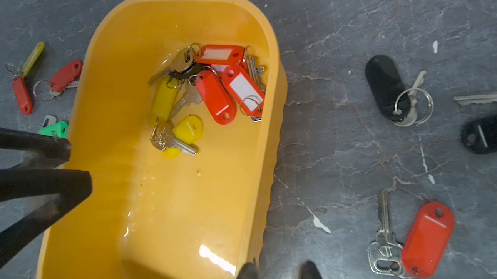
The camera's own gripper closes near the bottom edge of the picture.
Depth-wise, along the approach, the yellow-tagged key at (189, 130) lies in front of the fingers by 15 centimetres.
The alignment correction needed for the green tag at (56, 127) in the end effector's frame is 26 centimetres left and 5 centimetres down.
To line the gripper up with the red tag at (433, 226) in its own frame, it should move 10 centimetres right and 5 centimetres down.
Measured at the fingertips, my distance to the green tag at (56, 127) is 33 centimetres.
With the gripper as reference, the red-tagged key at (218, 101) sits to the left.
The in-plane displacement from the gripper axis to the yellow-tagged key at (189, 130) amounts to 8 centimetres left and 3 centimetres down.
